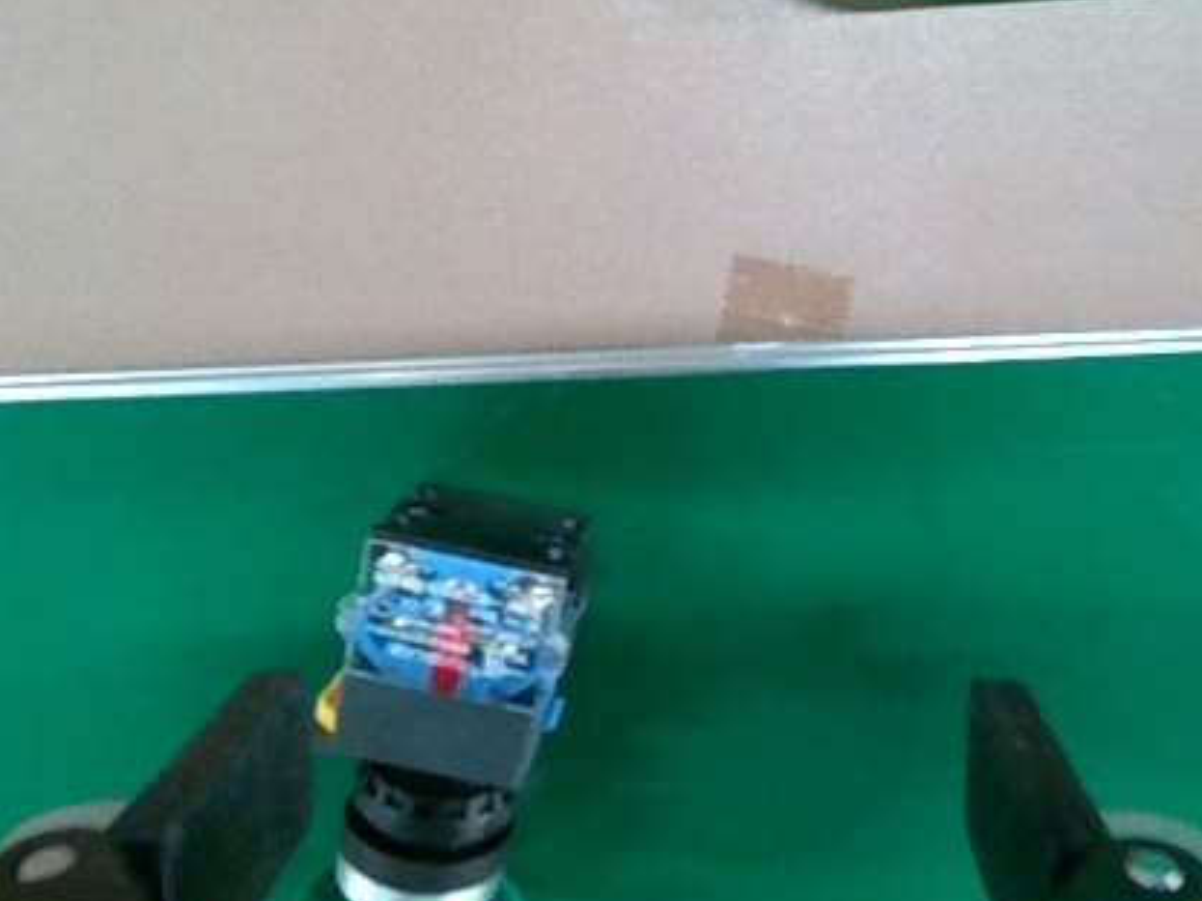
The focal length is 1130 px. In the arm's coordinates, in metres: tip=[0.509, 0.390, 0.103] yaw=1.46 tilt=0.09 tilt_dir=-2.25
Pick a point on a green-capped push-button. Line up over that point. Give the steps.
Green-capped push-button: pixel (450, 719)
Going straight down, the gripper lands at: (677, 614)
Offset right in the picture ≈ -0.029 m
Offset up in the picture ≈ -0.001 m
Picture right, in the arm's axes = (cos(yaw), sin(yaw)) = (cos(1.46), sin(1.46)) = (0.111, 0.994)
Picture up, in the arm's axes = (-sin(yaw), cos(yaw)) = (-0.994, 0.111)
Move = offset right * picture right + offset up * picture up = -0.029 * (0.111, 0.994) + (-0.001) * (-0.994, 0.111) = (-0.002, -0.029) m
Target = tip + move = (0.509, 0.390) + (-0.002, -0.029) = (0.507, 0.361) m
Length of the move = sqrt((-0.002)^2 + (-0.029)^2) = 0.029 m
Lined up to begin with (within 0.02 m)? 0.029 >= 0.02, so no
